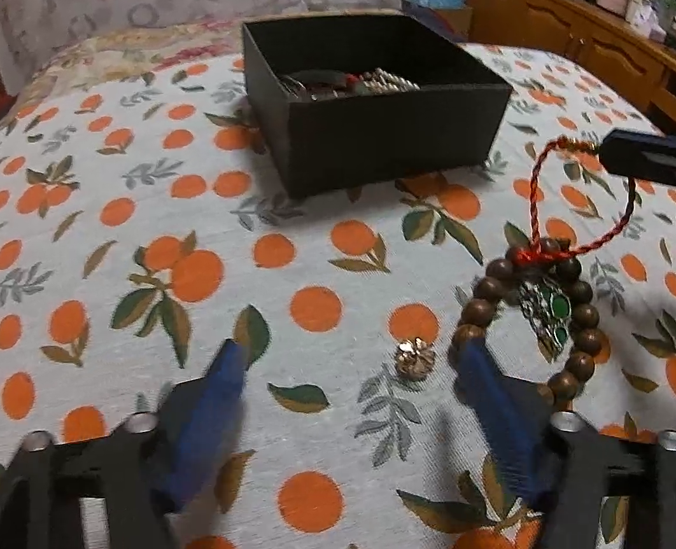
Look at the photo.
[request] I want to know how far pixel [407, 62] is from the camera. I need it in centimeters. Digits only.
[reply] 26.6
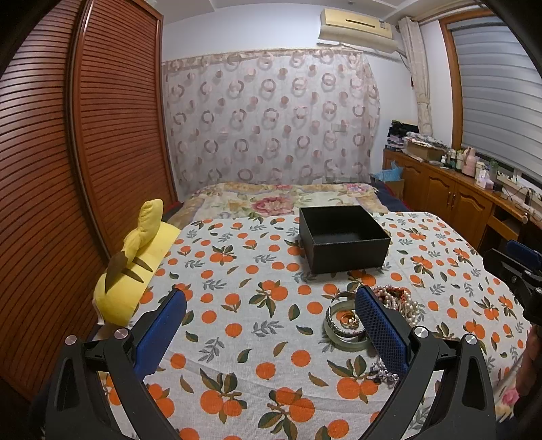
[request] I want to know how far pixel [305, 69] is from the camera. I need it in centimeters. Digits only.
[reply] 164.3
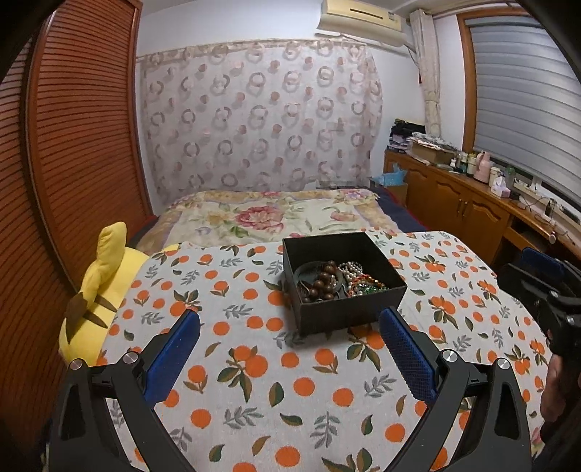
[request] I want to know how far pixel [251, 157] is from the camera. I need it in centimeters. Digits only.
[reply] 195.4
